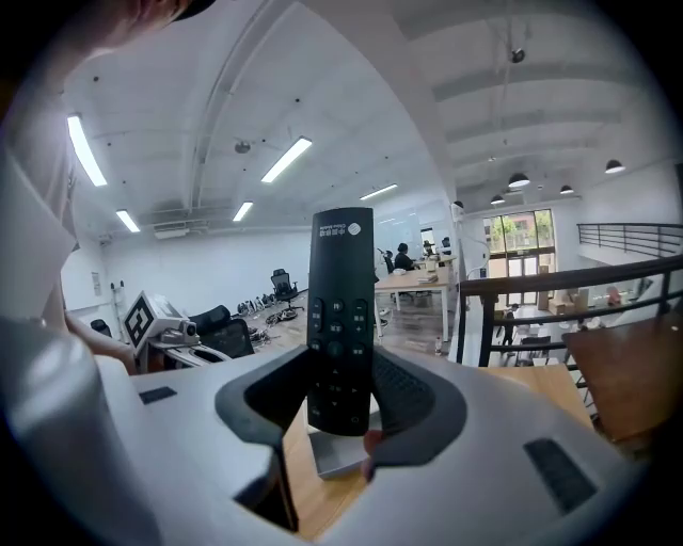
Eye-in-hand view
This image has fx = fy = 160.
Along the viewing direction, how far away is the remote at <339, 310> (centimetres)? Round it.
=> 10
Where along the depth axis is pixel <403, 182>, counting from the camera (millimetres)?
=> 4891
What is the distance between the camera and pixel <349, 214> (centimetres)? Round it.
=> 10
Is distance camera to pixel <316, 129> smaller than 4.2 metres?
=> Yep
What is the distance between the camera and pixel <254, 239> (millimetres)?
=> 5328
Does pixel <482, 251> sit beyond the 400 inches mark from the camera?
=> Nope
